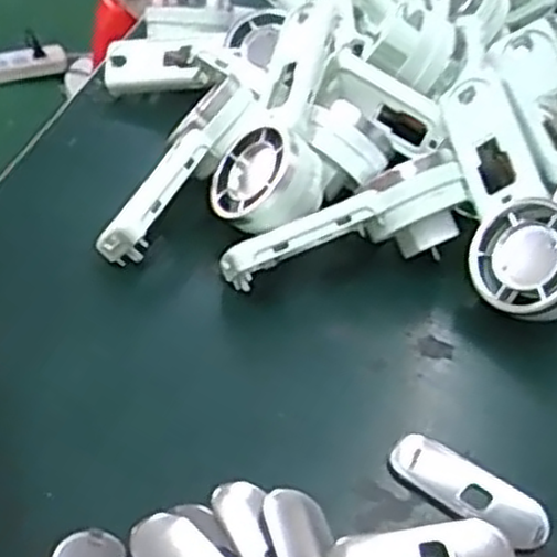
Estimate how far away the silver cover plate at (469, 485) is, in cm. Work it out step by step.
Endpoints: (393, 447), (548, 538)
True size ≈ 5.3 cm
Apparent size = √((548 − 393)² + (538 − 447)²) = 180 px
Focal length ≈ 870 px
Depth = focal length × true size / apparent size = 870 × 5.3 / 180 = 25.6 cm
